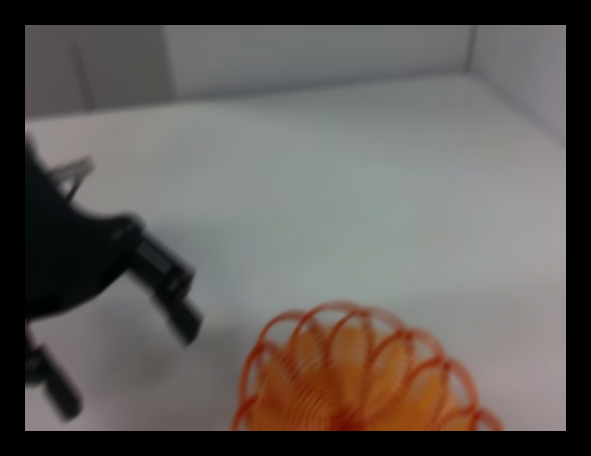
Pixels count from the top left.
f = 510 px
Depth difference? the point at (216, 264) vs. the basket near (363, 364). Along the viewing axis, the point at (216, 264) lies beyond the basket near (363, 364) by 4.3 inches.
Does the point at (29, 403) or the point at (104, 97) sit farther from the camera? Comparing the point at (29, 403) with the point at (104, 97), the object at greater depth is the point at (104, 97).
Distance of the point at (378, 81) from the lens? The point at (378, 81) sits 28.2 inches from the camera.
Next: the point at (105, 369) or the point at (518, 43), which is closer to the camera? When the point at (105, 369) and the point at (518, 43) are compared by distance to the camera, the closer is the point at (105, 369).
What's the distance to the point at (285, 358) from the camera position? The camera depth at the point at (285, 358) is 11.6 inches.
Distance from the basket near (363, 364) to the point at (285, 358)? Straight-line distance, the point at (285, 358) to the basket near (363, 364): 1.8 inches.
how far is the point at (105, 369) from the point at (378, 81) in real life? The estimated distance from the point at (105, 369) to the point at (378, 81) is 21.2 inches.
